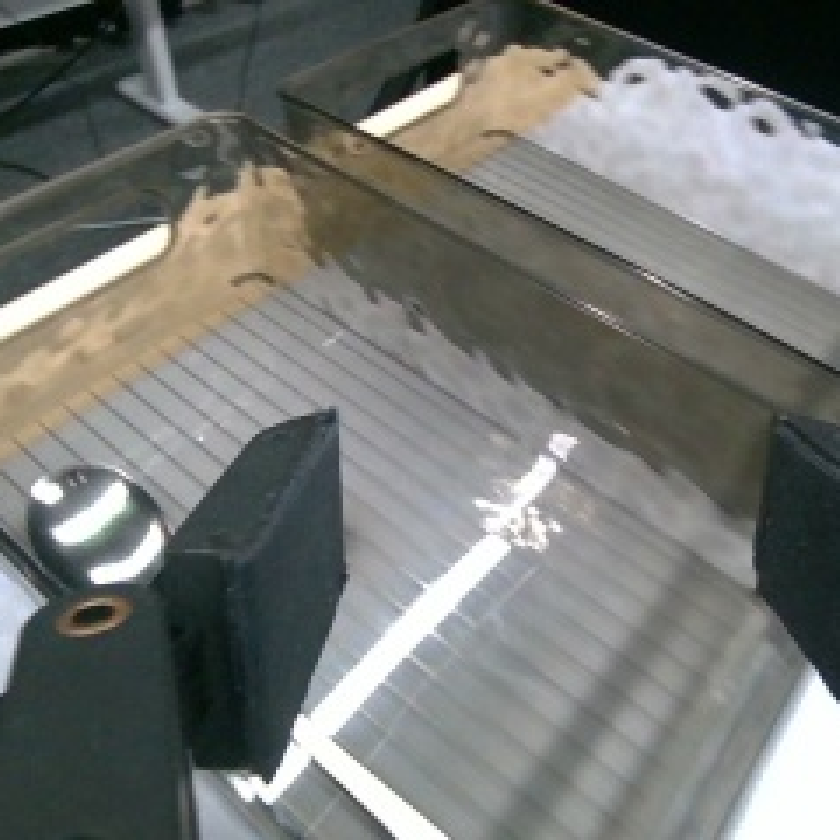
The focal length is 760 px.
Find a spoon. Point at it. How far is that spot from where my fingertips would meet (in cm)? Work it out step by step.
Where the fingertips would meet: pixel (551, 470), depth ≈ 11.4 cm
Spoon: pixel (96, 523), depth ≈ 22.3 cm
Ahead = object depth - fingertip depth = 22.3 - 11.4 = 10.9 cm
Right of the fingertips ≈ -12.5 cm
Down from the fingertips ≈ 2.3 cm
Straight-line distance = sqrt(ahead^2 + right^2 + down^2) = sqrt(10.9^2 + (-12.5)^2 + 2.3^2) = 16.7 cm
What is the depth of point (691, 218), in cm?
38.4
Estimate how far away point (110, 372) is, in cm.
28.8
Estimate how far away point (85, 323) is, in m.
0.277
